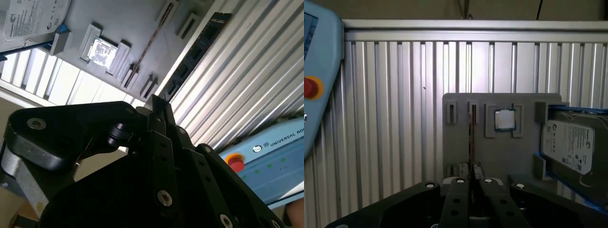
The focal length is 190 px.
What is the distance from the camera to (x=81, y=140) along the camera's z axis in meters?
0.076

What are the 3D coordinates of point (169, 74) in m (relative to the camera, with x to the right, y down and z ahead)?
(0.029, -0.066, 0.313)

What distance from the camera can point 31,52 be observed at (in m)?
0.296

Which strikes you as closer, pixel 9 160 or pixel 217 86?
pixel 9 160

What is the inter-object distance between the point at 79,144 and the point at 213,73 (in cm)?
28.8

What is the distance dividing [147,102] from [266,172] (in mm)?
366

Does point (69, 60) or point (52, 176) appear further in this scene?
point (69, 60)

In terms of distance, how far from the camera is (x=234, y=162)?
35.3 centimetres

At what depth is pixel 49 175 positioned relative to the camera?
0.217ft

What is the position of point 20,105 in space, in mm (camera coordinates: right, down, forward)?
(-240, -15, 341)

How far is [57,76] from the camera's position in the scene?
0.316m

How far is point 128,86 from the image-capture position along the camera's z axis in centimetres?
29.7

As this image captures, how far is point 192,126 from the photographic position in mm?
368

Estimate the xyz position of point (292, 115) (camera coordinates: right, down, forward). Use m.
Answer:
(0.272, 0.003, 0.358)

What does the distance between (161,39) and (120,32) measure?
0.199 feet

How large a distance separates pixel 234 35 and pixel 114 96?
219 millimetres

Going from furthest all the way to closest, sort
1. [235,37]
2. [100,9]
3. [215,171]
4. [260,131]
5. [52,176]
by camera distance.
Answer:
1. [260,131]
2. [235,37]
3. [100,9]
4. [215,171]
5. [52,176]

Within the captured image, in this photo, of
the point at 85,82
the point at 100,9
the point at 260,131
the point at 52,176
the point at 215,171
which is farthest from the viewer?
the point at 260,131

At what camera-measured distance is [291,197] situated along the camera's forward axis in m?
0.425

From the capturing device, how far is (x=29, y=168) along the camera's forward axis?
0.216ft

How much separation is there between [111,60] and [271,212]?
0.871ft

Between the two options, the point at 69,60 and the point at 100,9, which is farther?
the point at 69,60

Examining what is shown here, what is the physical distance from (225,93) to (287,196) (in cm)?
30.5
